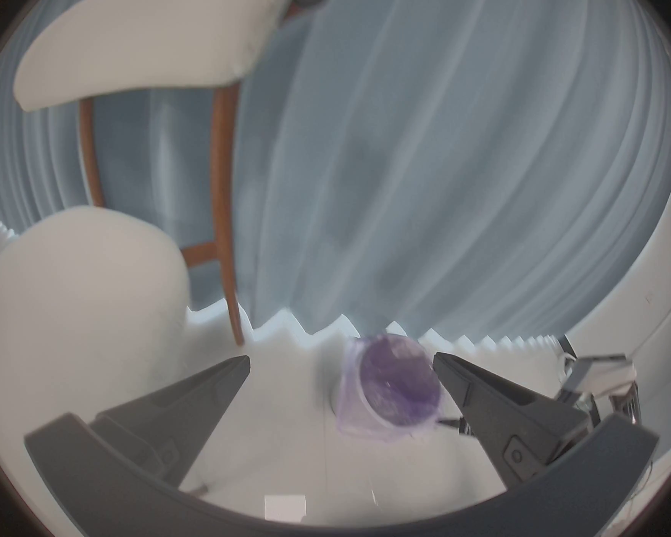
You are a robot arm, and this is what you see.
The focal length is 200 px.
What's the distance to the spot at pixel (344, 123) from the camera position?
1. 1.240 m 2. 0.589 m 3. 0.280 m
3.
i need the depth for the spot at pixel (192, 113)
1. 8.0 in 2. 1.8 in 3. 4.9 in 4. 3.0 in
1.
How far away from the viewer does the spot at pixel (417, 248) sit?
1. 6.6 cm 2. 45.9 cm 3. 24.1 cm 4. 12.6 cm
2.
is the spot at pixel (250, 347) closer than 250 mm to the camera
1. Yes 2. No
2.
